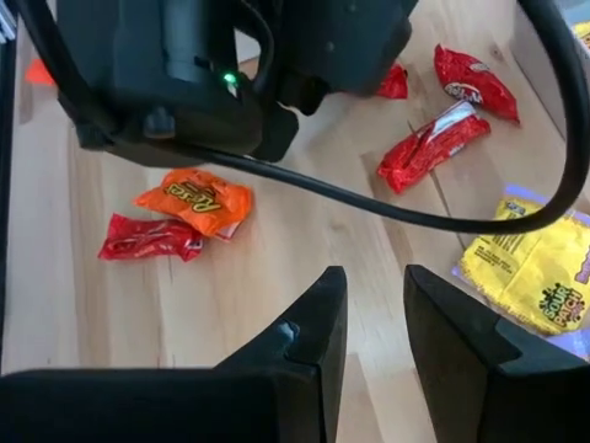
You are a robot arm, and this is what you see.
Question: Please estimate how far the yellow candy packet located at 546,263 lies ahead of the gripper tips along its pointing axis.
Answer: The axial distance from the jaws to the yellow candy packet located at 546,263 is 0.117 meters.

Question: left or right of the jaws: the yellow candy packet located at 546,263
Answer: With the gripper as reference, the yellow candy packet located at 546,263 sits to the right.

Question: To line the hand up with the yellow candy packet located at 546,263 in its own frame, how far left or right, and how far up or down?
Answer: The in-plane displacement from the gripper axis to the yellow candy packet located at 546,263 amounts to 0.107 meters to the right and 0.053 meters down.

